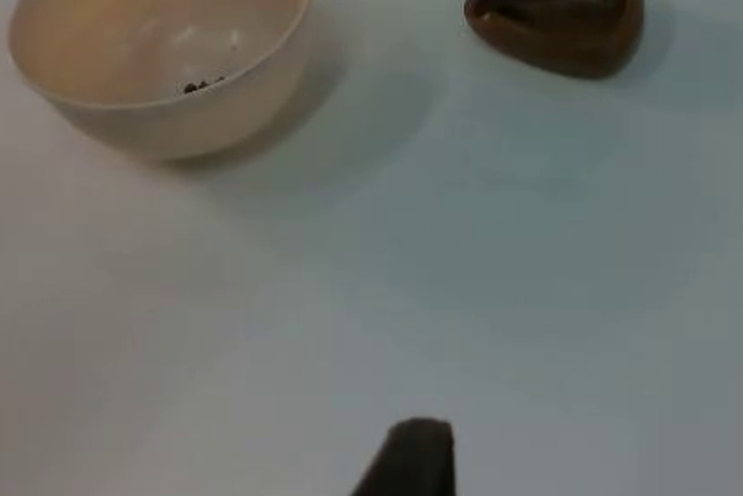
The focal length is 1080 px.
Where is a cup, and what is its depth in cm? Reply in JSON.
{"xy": [559, 15], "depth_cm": 57.6}
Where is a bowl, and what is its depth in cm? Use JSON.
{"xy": [166, 32], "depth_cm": 58.9}
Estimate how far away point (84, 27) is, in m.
0.560
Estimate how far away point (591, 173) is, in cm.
51.9
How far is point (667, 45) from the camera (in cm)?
57.2
